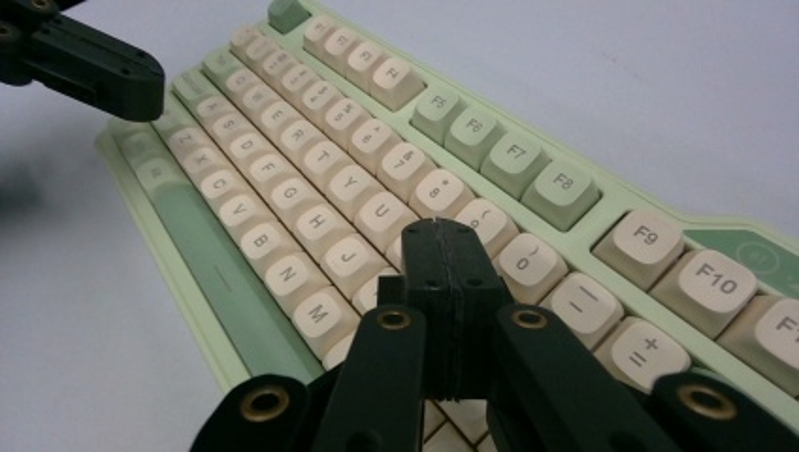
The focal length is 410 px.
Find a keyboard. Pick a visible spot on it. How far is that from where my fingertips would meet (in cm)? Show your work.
Where the fingertips would meet: pixel (431, 249), depth ≈ 11.2 cm
Keyboard: pixel (315, 145), depth ≈ 16.6 cm
Ahead = object depth − fingertip depth = 16.6 − 11.2 = 5.4 cm
Right of the fingertips ≈ -4.3 cm
Down from the fingertips ≈ -3.9 cm
Total distance = √(ahead² + right² + down²) = √(5.4² + (-4.3)² + (-3.9)²) = 7.9 cm
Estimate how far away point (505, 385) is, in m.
0.07
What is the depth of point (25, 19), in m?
0.14
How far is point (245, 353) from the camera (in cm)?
12.8
